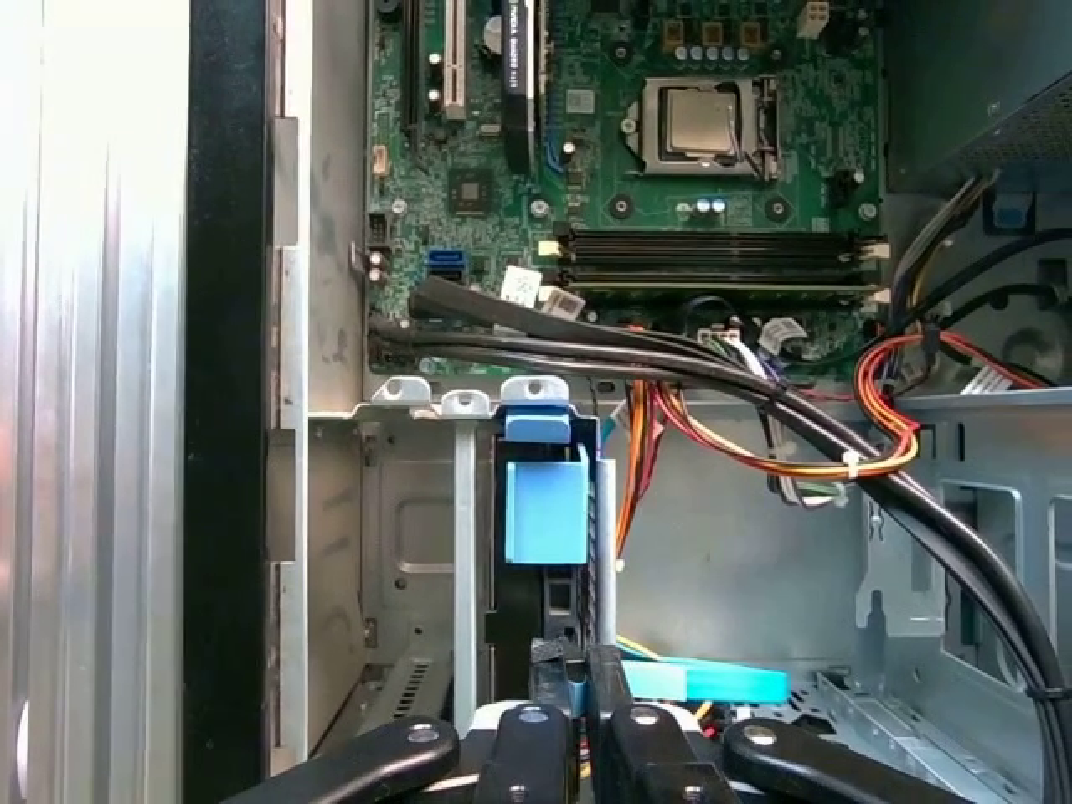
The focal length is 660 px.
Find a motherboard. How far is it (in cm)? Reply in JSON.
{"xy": [597, 159], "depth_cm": 31.4}
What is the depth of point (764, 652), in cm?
32.8
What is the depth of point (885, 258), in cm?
29.8
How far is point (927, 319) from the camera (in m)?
0.31
